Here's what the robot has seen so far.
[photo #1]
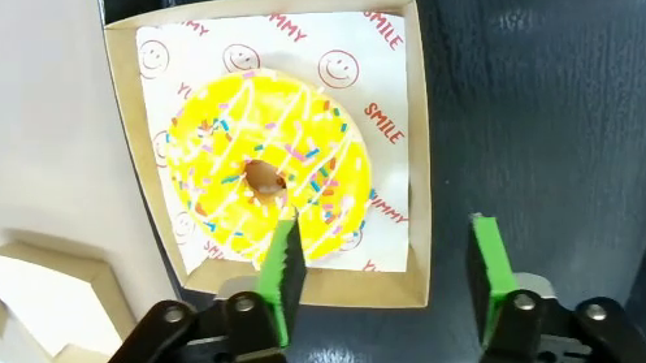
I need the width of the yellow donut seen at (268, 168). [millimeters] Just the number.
88
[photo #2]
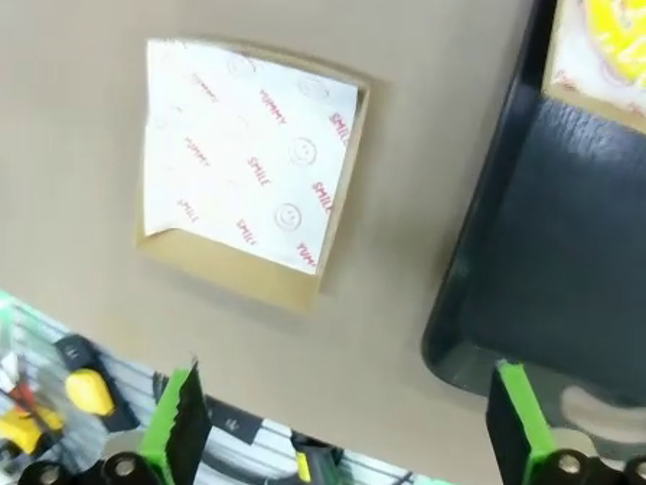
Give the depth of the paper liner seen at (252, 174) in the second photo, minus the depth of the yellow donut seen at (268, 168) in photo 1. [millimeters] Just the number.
140
